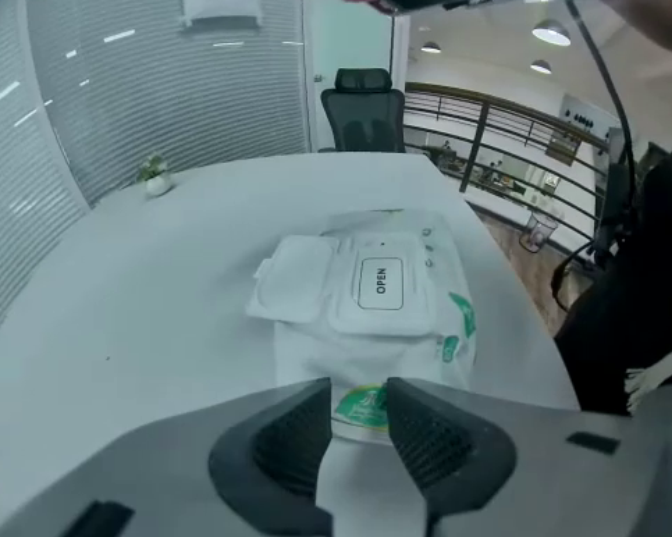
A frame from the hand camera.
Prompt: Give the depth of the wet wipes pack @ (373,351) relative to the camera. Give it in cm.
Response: 11.1 cm.

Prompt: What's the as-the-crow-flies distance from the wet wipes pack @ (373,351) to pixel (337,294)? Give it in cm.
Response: 4.0 cm.

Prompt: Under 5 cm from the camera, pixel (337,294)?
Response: No.

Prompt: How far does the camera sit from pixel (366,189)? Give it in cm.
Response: 32.8 cm.

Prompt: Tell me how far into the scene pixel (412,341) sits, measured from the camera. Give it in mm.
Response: 110 mm.

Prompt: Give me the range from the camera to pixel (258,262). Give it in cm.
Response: 21.8 cm.

